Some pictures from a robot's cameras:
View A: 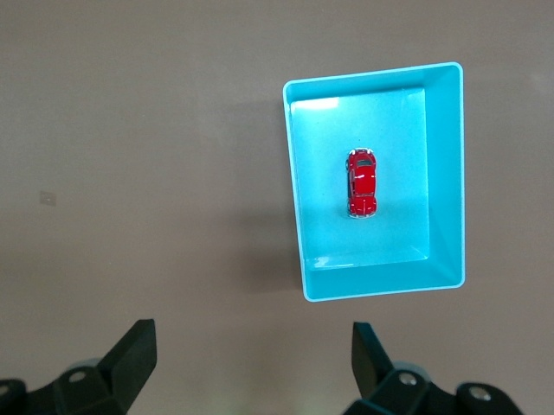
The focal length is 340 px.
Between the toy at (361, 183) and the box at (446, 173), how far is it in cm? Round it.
It's about 13 cm.

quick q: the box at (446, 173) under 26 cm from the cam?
no

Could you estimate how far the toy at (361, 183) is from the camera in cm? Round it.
The depth is 53 cm.

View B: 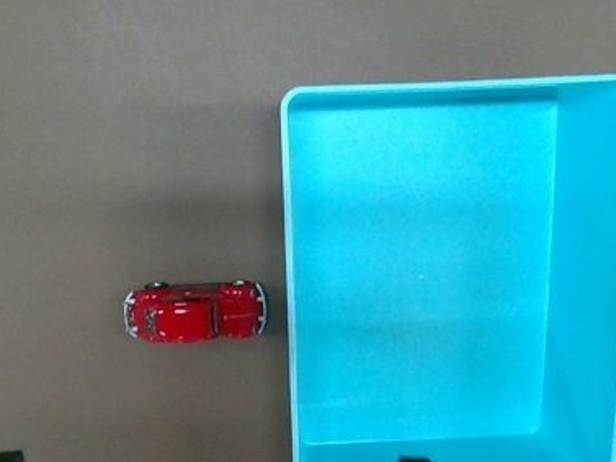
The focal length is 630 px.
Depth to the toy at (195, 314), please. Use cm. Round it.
I'd say 49 cm.

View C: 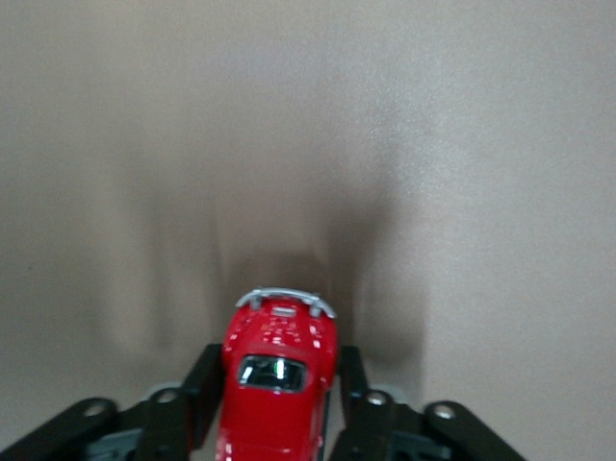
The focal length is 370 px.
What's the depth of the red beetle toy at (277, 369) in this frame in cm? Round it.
Maybe 13 cm.

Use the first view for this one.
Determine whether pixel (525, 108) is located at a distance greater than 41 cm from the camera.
yes

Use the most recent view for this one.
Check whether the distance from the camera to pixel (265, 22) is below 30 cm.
yes

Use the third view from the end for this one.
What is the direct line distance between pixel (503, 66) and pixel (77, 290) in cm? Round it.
It comes to 83 cm.

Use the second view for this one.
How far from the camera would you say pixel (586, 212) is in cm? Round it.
Looks like 50 cm.

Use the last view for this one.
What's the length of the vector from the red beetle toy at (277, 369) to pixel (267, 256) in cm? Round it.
I get 5 cm.

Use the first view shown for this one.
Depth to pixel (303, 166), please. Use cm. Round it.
That's 56 cm.

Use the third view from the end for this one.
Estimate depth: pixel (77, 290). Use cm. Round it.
I'd say 61 cm.

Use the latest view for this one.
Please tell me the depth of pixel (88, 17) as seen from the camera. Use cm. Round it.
15 cm.

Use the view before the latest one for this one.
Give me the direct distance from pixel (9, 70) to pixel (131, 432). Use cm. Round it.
Somewhere around 32 cm.

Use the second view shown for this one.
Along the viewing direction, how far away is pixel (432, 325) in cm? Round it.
That's 55 cm.

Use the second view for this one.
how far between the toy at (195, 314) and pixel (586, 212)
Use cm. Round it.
Straight line: 31 cm.

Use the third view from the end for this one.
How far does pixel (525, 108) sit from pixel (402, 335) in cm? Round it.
Approximately 44 cm.

